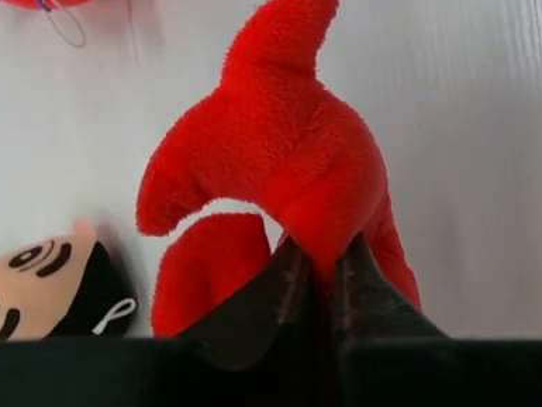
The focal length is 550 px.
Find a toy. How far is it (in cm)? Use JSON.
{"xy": [54, 287], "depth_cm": 35.1}
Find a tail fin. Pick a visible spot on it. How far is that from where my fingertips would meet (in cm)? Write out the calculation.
Where the fingertips would meet: at (328, 237), depth ≈ 14.9 cm
Tail fin: at (285, 31), depth ≈ 12.2 cm
Ahead = object depth - fingertip depth = 12.2 - 14.9 = -2.7 cm
Right of the fingertips ≈ -0.9 cm
Down from the fingertips ≈ -4.8 cm
Distance = √(ahead² + right² + down²) = √((-2.7)² + (-0.9)² + (-4.8)²) = 5.6 cm
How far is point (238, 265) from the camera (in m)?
0.14
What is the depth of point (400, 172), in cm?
28.5
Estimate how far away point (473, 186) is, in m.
0.26
